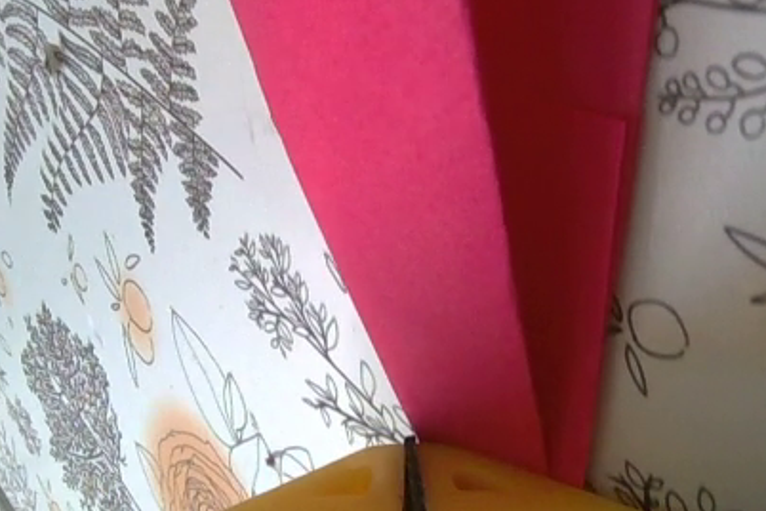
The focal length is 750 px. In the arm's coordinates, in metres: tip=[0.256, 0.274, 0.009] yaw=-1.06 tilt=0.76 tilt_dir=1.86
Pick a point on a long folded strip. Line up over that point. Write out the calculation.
Long folded strip: at (536, 81)
Spot straight below the gripper: (425, 471)
Offset right in the picture ≈ 0.019 m
Offset up in the picture ≈ 0.052 m
Picture right, in the arm's axes = (cos(yaw), sin(yaw)) = (cos(-1.06), sin(-1.06)) = (0.489, -0.872)
Picture up, in the arm's axes = (-sin(yaw), cos(yaw)) = (0.872, 0.489)
Move = offset right × picture right + offset up × picture up = 0.019 × (0.489, -0.872) + 0.052 × (0.872, 0.489) = (0.055, 0.009) m
New position = tip + move = (0.256, 0.274) + (0.055, 0.009) = (0.311, 0.283) m
Distance to move = √(0.055² + 0.009²) = 0.056 m
Lined up to begin with (within 0.02 m)? 0.056 ≥ 0.02, so no
